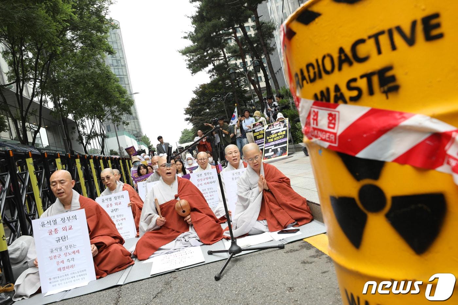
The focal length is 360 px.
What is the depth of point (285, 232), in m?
4.266
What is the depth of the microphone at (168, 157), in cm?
354.3
